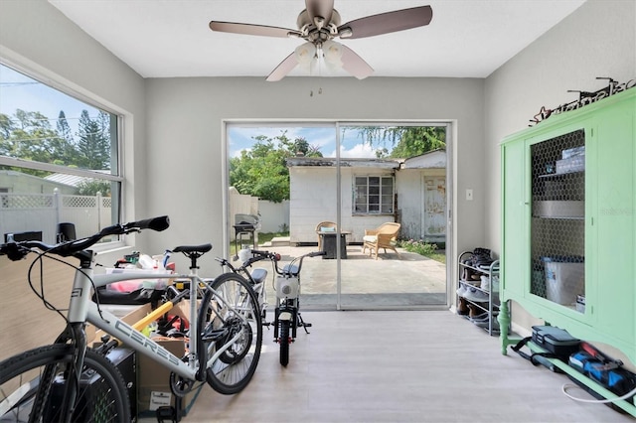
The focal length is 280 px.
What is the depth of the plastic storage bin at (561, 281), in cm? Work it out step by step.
Opposite edges: (564, 257), (564, 305)
Physical size: about 31.3 cm
Size in pixels = 305 - 257 = 48 px
Depth = focal length * physical size / size in pixels = 280 * 31.3 / 48 = 182.6 cm
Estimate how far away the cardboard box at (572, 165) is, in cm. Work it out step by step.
Opposite edges: (555, 166), (584, 162)
Physical size: about 18.5 cm
Size in pixels = sqrt((584 - 555)^2 + (166 - 162)^2) = 29 px
Depth = focal length * physical size / size in pixels = 280 * 18.5 / 29 = 178.6 cm
